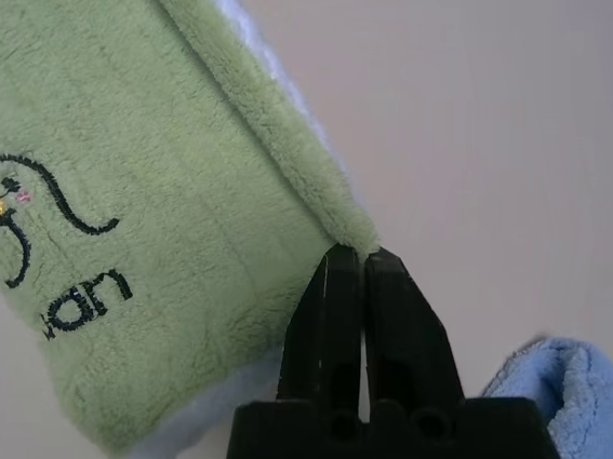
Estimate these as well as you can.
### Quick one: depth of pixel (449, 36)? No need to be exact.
roughly 23 centimetres

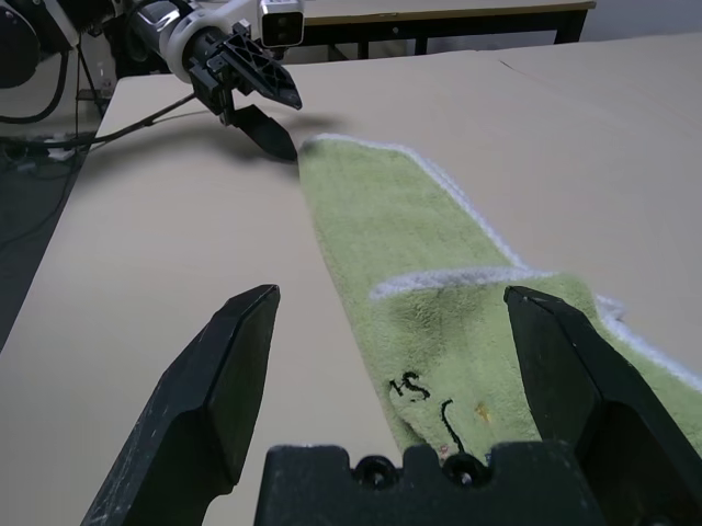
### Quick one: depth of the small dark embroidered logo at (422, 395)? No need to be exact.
roughly 21 centimetres

